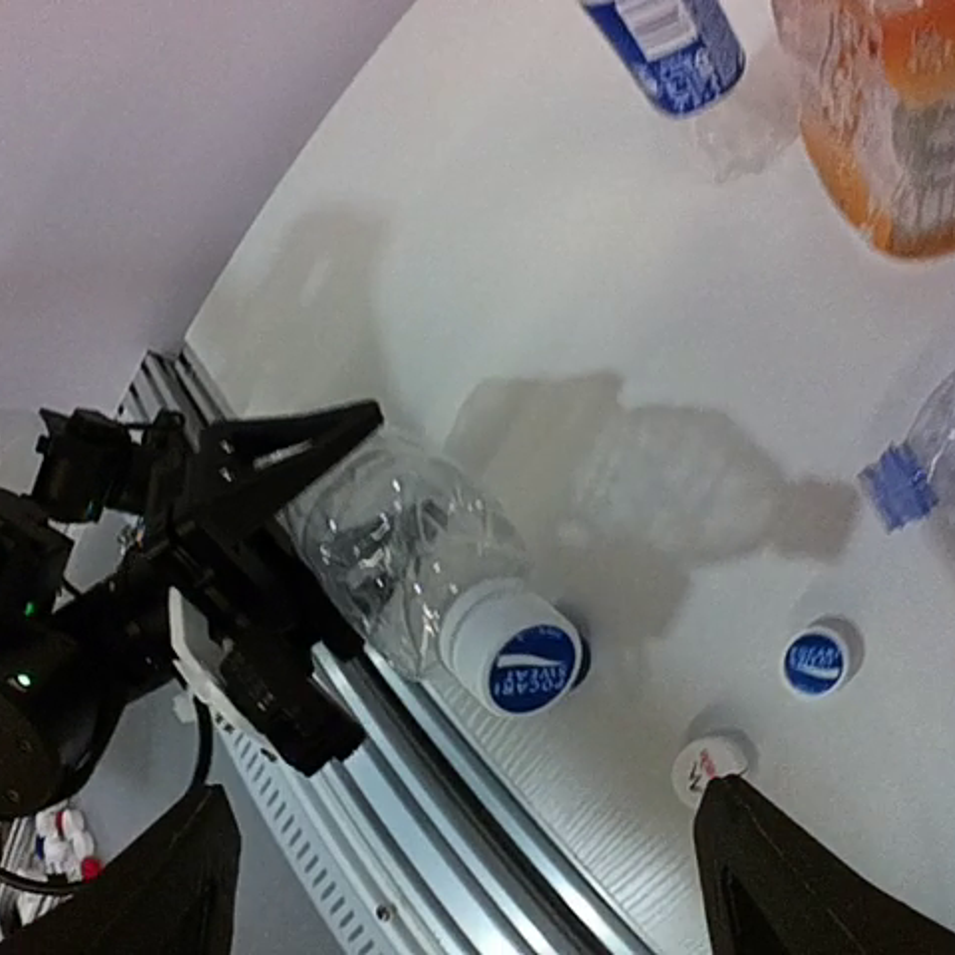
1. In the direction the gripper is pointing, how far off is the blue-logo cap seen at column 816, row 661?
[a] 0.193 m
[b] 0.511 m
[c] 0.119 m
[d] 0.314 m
c
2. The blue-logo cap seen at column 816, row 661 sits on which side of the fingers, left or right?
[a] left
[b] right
b
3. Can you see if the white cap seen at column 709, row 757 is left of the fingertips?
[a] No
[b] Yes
a
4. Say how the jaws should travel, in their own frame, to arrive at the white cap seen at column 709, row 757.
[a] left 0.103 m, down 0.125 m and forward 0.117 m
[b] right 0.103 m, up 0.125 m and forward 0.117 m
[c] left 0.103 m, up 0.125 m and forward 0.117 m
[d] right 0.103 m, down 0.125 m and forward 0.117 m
d
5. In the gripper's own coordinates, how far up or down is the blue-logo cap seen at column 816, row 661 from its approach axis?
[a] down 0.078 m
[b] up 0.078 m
a
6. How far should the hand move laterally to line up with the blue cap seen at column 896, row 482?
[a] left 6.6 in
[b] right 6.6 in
b
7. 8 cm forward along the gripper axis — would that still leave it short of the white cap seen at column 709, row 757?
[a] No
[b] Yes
b
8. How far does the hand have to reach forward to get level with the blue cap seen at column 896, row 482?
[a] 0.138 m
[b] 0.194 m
a
